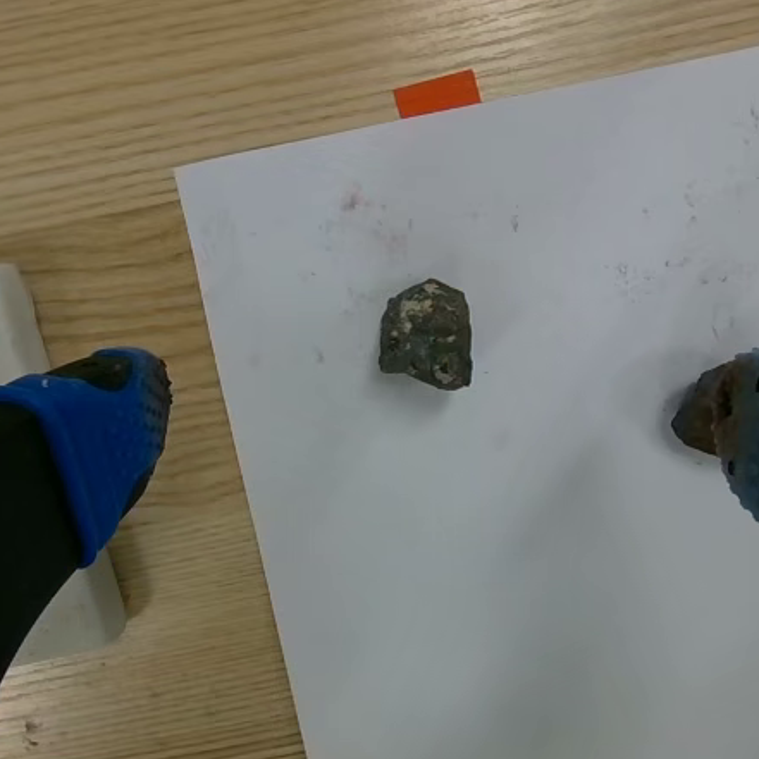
Question: I need the width of the dark mineral at <424, 326>. (Unit: inches) Answer in a sentence.
Answer: That'd be about 0.9 inches.

Question: please estimate depth for the dark mineral at <424, 326>
(Unit: inches) Answer in a sentence.
Answer: I'd estimate 6.3 inches.

Question: How far does the dark mineral at <424, 326> sit from the white paper at <524, 594>? (Unit: inches) Tell me briefly.
Answer: About 3.1 inches apart.

